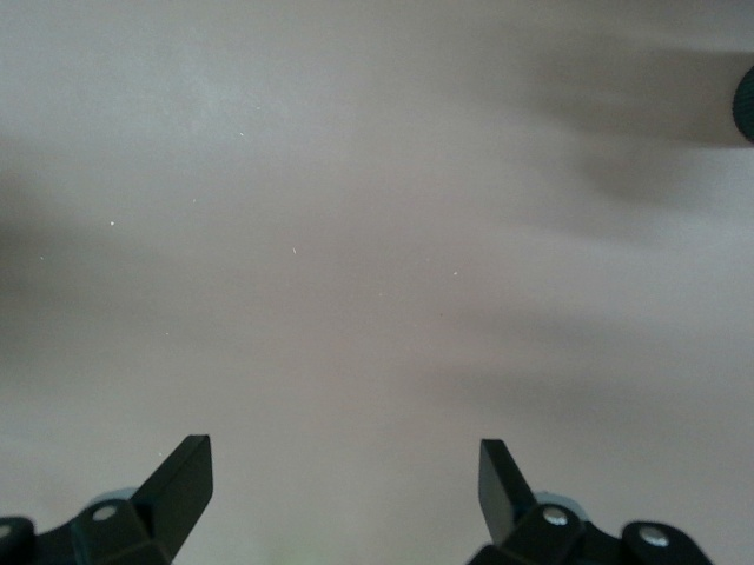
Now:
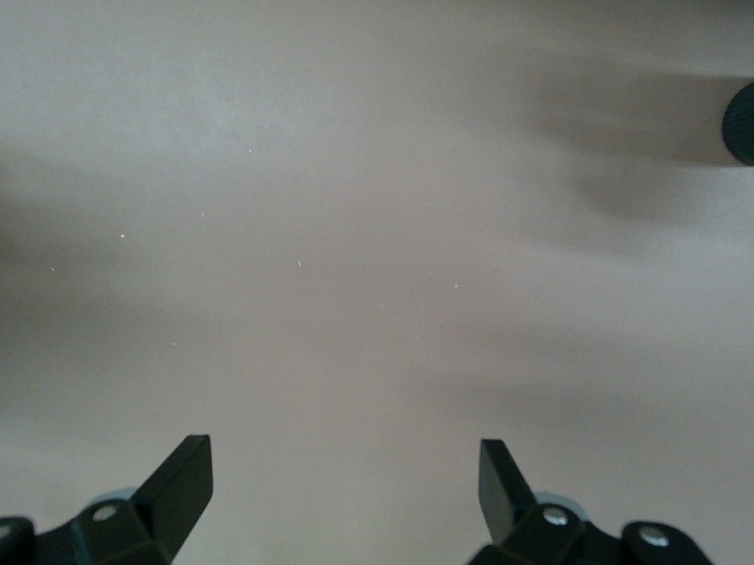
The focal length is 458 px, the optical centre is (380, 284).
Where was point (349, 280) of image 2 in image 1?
[345, 268]
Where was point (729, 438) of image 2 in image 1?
[735, 428]
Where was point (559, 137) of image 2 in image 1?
[562, 117]
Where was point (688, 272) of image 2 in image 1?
[695, 258]
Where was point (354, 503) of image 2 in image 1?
[351, 494]
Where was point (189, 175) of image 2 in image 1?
[179, 160]
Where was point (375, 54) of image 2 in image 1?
[370, 32]
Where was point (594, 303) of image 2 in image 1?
[597, 290]
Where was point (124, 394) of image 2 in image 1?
[116, 385]
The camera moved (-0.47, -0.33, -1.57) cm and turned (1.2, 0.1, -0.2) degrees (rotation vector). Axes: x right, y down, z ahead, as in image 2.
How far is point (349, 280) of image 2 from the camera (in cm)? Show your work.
In image 1: (345, 268)
Lens distortion: small
Without the rotation = (345, 268) rotated by (-1.2, -0.1, 0.2) degrees = (344, 277)
Disparity in x = 344 - 349 = -5 px, too small to triangulate
Depth by eye: about 55.4 cm
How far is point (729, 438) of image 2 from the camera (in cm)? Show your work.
In image 1: (735, 428)
Lens distortion: small
Without the rotation = (735, 428) rotated by (-1.2, -0.1, 0.2) degrees = (736, 440)
Disparity in x = 736 - 729 = 7 px, too small to triangulate
Depth by eye: about 57.2 cm
